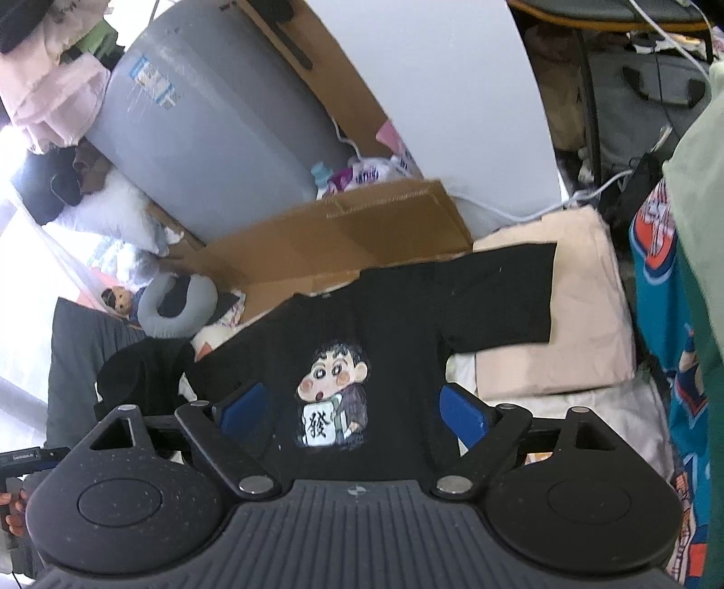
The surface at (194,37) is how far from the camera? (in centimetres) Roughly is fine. Roughly 49 centimetres from the viewpoint.
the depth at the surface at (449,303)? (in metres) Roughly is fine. Estimated at 0.62 metres.
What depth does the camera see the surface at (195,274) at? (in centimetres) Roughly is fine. I'd estimate 104 centimetres.
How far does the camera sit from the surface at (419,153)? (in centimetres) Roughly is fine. Approximately 52 centimetres.
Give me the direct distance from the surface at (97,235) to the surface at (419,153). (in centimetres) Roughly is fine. Straight line: 104 centimetres.
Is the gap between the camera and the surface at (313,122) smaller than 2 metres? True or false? true
